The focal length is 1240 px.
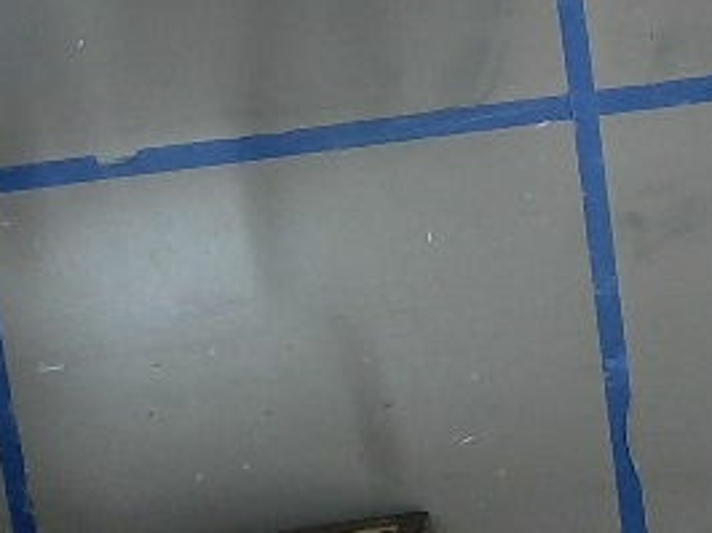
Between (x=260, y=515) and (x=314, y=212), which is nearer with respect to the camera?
(x=314, y=212)

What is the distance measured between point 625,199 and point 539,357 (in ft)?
0.235

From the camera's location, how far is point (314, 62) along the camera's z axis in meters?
0.478

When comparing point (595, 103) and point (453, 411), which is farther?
point (453, 411)

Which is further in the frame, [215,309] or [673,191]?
[215,309]

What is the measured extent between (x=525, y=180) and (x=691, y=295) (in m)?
0.079

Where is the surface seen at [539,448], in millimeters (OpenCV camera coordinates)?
(73, 73, 502)

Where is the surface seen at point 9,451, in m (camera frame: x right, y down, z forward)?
(-0.137, 0.072, 0.534)

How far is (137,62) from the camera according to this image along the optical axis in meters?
0.489

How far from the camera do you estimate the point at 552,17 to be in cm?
46.0

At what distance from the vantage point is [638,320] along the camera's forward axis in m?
0.483

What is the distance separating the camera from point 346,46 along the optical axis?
0.475 meters

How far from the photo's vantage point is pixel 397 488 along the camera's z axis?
0.515 meters

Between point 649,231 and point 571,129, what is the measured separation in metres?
0.050

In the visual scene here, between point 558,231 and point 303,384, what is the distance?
0.118 meters

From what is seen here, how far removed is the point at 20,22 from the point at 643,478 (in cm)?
30.1

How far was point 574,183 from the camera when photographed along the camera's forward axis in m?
0.474

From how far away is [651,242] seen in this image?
475mm

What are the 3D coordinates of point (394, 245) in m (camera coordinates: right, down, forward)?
(0.015, -0.008, 0.491)

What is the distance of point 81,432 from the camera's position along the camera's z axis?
528mm

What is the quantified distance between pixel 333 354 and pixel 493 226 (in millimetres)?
82
